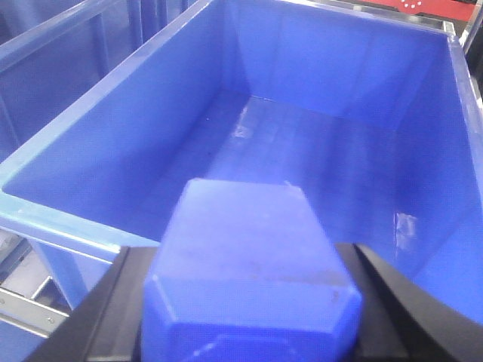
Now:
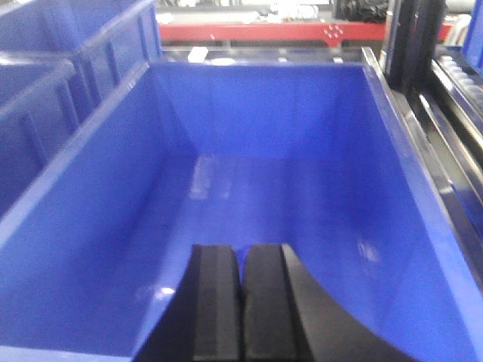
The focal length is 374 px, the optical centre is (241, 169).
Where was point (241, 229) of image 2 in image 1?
[279, 174]
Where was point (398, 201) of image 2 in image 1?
[455, 177]
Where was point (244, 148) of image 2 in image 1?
[299, 97]
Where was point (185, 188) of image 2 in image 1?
[232, 123]
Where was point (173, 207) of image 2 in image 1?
[218, 138]
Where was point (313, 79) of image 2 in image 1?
[390, 38]
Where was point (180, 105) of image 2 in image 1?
[245, 38]
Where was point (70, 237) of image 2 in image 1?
[124, 139]
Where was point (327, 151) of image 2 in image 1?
[383, 119]
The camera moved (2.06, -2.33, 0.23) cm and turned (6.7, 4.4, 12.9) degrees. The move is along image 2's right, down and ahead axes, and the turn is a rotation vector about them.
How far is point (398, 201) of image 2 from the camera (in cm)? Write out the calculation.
Match in image 1: (455, 177)
Lens distortion: small
With the camera's turn undone = (455, 177) rotated by (-6.7, -4.4, -12.9) degrees = (420, 176)
Parallax in y = 176 − 201 = -25 px
Pixels from centre = 176 − 169 = 7 px
Depth = (focal length × move down − pixels from centre × move ahead) ÷ parallax = (374 × (-2.33) − 7 × 0.23) ÷ (-25) = (-871.42 − 1.61) ÷ (-25) = -873.03 ÷ (-25) = 34.9 cm
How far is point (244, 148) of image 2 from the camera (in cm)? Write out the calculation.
Match in image 1: (299, 97)
Lens distortion: small
With the camera's turn undone = (299, 97) rotated by (-6.7, -4.4, -12.9) degrees = (257, 134)
Parallax in y = 134 − 148 = -14 px
Pixels from centre = 134 − 169 = -35 px
Depth = (focal length × move down − pixels from centre × move ahead) ÷ parallax = (374 × (-2.33) − (-35) × 0.23) ÷ (-14) = (-871.42 − (-8.05)) ÷ (-14) = -863.37 ÷ (-14) = 61.7 cm
